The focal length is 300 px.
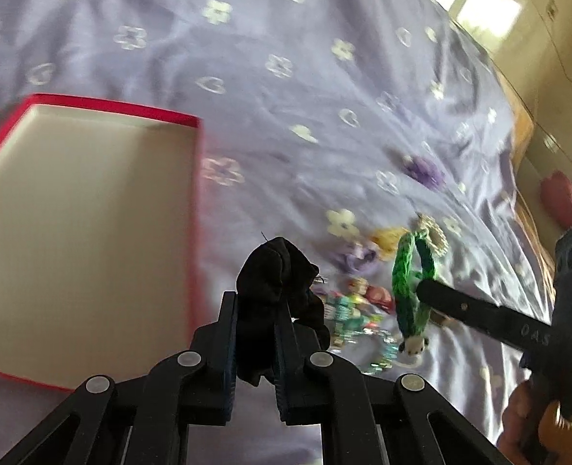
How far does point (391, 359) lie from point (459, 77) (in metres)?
0.69

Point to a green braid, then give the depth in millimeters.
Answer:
(410,280), 197 millimeters

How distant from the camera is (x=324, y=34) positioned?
0.46m

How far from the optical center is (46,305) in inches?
6.07

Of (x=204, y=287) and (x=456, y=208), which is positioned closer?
(x=204, y=287)

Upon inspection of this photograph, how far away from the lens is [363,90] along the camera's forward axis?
1.749 ft

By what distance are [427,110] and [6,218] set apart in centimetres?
73.4

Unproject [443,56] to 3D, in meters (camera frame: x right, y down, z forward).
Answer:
(0.393, -0.412, 0.557)

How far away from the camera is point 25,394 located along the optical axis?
0.373ft

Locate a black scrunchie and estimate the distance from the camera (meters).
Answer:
[274,276], 0.114 meters

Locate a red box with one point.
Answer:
[196,217]

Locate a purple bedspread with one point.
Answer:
(179,52)

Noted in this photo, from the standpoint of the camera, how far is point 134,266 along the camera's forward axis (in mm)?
206

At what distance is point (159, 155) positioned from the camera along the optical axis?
288 mm

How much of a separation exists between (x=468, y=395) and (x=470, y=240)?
29.1 cm

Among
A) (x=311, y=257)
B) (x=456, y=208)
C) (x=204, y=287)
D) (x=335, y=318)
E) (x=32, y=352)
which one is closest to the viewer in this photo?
(x=32, y=352)

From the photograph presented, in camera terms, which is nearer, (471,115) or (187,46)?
(187,46)

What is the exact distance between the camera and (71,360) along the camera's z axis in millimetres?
143

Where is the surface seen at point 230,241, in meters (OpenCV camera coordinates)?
(-0.049, 0.007, 0.259)

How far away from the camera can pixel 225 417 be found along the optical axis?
2.42 inches

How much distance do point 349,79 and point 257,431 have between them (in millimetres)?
569
